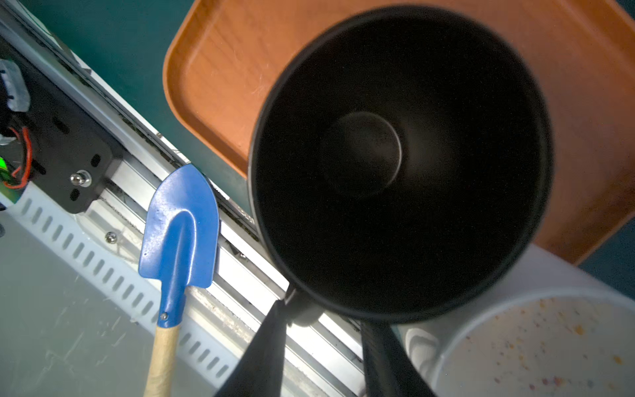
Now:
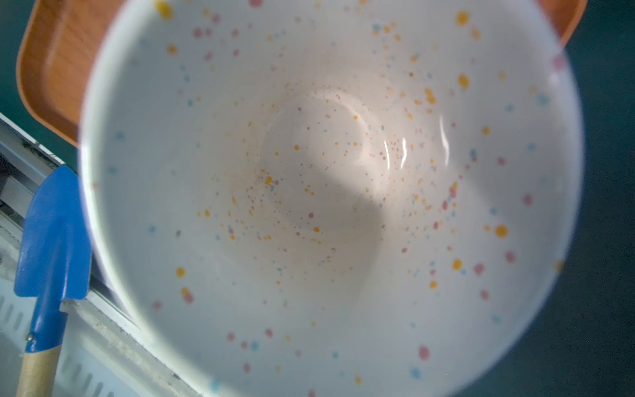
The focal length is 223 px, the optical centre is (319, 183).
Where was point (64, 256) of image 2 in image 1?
[189, 249]
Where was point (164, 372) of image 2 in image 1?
hidden
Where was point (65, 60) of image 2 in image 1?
[209, 62]
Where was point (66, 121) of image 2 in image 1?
[201, 124]
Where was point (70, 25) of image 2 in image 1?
[219, 26]
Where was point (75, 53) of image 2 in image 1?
[221, 58]
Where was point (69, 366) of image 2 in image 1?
[181, 335]
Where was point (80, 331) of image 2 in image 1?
[195, 310]
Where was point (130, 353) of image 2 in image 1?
[240, 332]
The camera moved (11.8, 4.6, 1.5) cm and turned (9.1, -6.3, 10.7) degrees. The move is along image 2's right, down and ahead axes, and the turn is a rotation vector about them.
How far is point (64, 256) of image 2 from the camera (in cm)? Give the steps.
Same point in image 1: (189, 249)
Lens distortion: small
With the camera's turn undone = (189, 249) rotated by (-9.1, 6.3, -10.7) degrees = (230, 306)
Parallax in x = 230 - 64 = 166 px
Pixels from centre = 230 - 319 = -89 px
Depth = (focal length * move right - pixels from centre * move ahead) / parallax = (223 * 11.8 - (-89) * 1.5) / 166 = (2631.4 - (-133.5)) / 166 = 2764.9 / 166 = 16.7 cm
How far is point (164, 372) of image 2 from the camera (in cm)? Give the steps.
Same point in image 1: hidden, so can't triangulate
Estimated depth ~ 16.2 cm
